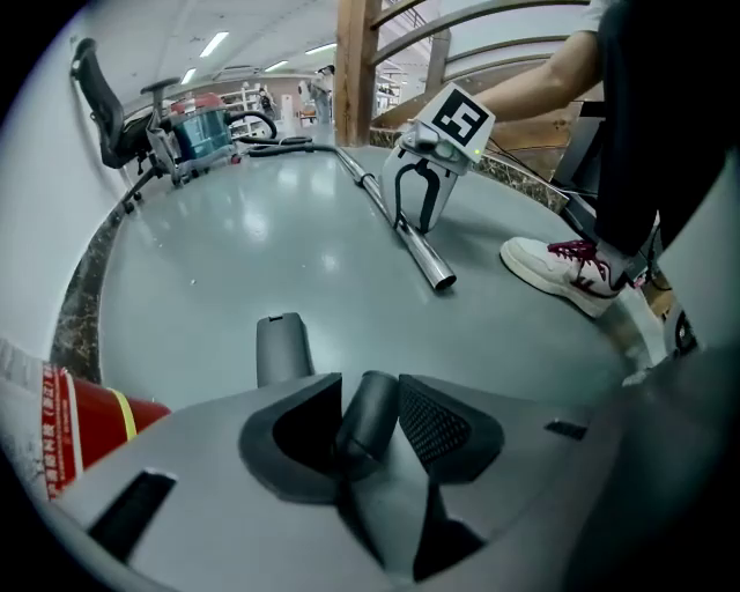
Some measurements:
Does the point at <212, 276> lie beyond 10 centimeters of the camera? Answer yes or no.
yes
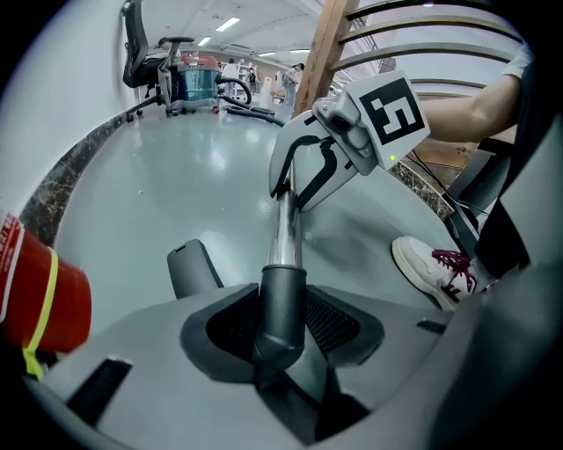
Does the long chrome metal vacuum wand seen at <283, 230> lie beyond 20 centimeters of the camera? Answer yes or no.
no
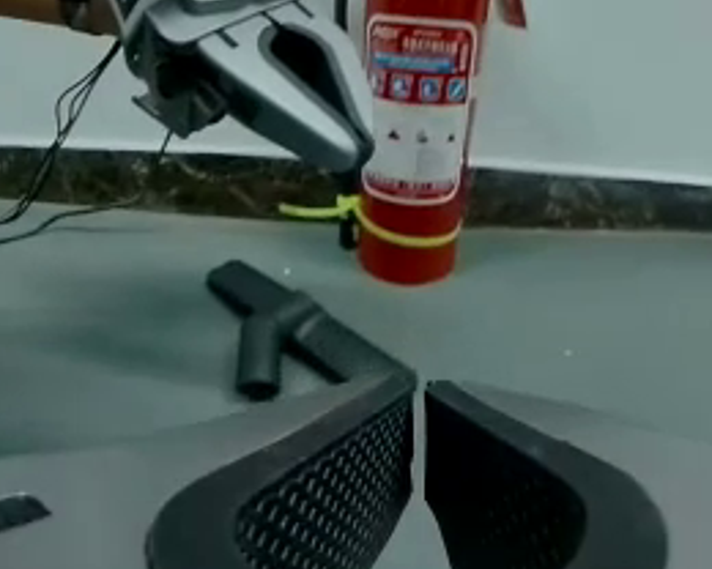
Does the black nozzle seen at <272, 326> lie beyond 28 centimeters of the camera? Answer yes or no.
yes
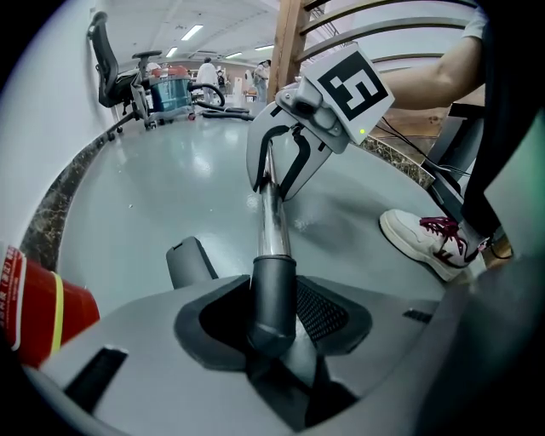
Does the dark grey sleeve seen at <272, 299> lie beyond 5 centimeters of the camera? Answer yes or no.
yes
